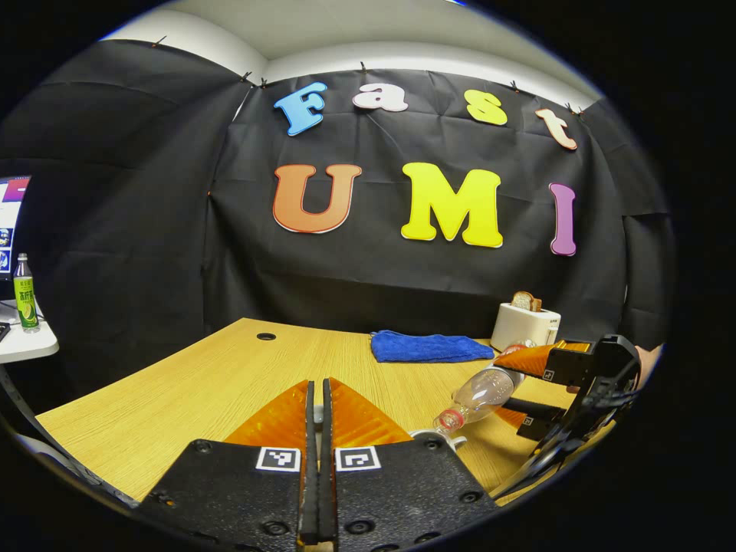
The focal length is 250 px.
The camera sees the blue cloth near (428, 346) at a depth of sixty-one centimetres.
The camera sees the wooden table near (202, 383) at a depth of twenty-eight centimetres.
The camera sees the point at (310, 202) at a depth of seventy-seven centimetres.
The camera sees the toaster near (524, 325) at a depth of fifty-five centimetres.
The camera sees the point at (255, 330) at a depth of sixty centimetres.
